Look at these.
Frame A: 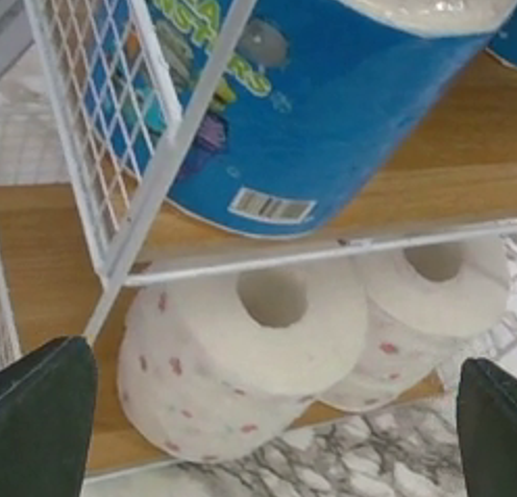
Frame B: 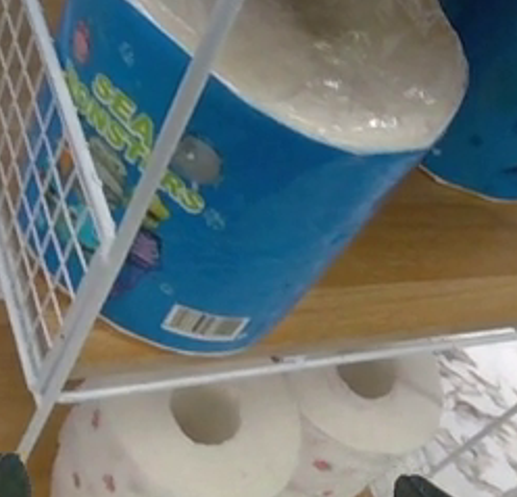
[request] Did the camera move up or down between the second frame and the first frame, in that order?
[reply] Down
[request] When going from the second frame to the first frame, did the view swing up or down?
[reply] Down
